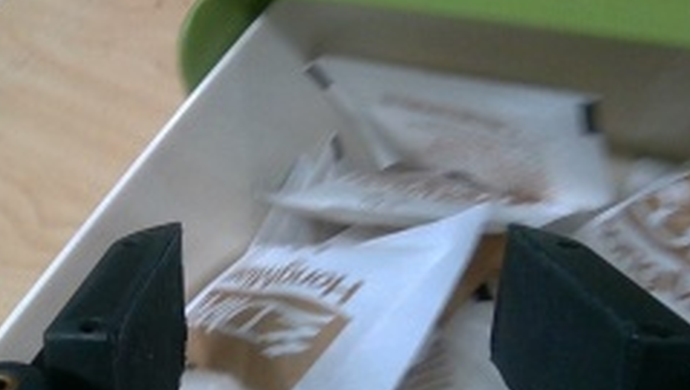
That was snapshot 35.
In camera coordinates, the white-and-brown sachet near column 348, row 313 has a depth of eleven centimetres.
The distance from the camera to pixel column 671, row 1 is ten centimetres.
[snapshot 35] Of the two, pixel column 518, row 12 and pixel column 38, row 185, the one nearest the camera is pixel column 518, row 12.
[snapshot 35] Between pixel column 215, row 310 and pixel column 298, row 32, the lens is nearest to pixel column 215, row 310.
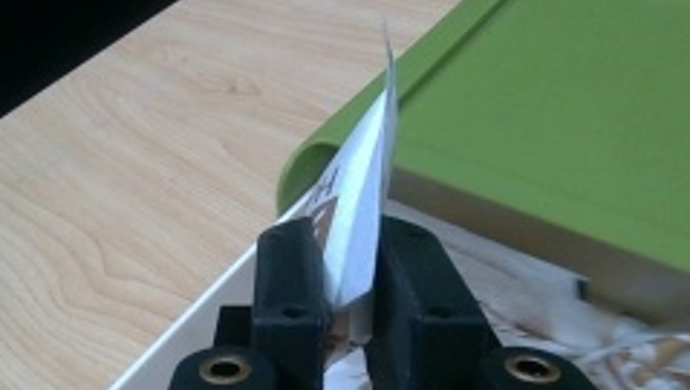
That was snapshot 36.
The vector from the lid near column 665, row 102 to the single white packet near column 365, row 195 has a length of eleven centimetres.
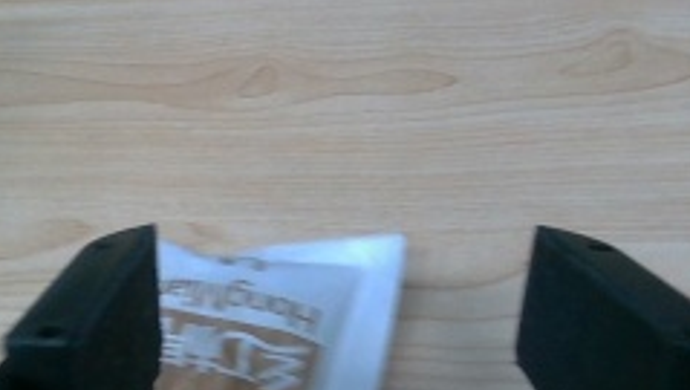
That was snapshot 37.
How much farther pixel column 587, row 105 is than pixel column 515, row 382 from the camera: five centimetres.
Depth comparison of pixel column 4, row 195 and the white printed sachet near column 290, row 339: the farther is pixel column 4, row 195.
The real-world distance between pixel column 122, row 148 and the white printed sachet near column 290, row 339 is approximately nine centimetres.
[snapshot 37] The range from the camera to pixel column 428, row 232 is fifteen centimetres.
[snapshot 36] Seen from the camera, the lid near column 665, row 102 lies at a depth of seventeen centimetres.
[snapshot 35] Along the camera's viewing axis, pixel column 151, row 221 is thirteen centimetres out.
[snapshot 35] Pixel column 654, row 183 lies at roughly thirteen centimetres from the camera.
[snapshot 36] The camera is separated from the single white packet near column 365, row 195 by ten centimetres.
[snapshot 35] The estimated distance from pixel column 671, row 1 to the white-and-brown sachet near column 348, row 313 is seven centimetres.
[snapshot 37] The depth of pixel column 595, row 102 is eighteen centimetres.
